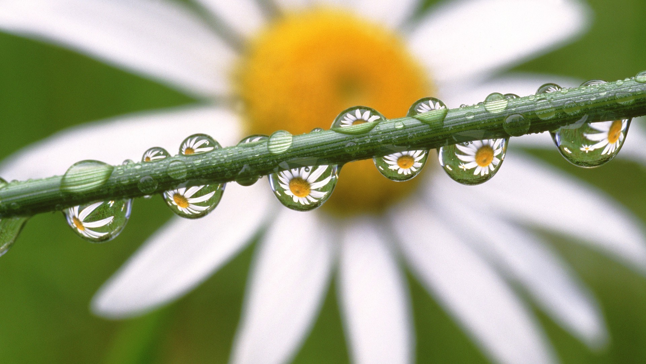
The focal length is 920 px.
From the camera's point of view, which is nearer: the spot at <299, 200> or the white petal at <184, 254>?
(A) the white petal at <184, 254> (B) the spot at <299, 200>
Answer:
(B) the spot at <299, 200>
Distance of the spot at <609, 230> from the lens?
(A) 0.085 m (B) 0.051 m
Answer:
(A) 0.085 m
Work out how far the spot at <294, 148> is from the camera's viewpoint.
(A) 0.053 m (B) 0.033 m
Answer:
(B) 0.033 m
From this vantage point, how far off is the spot at <451, 79>?
(A) 0.090 m (B) 0.049 m
Answer:
(A) 0.090 m
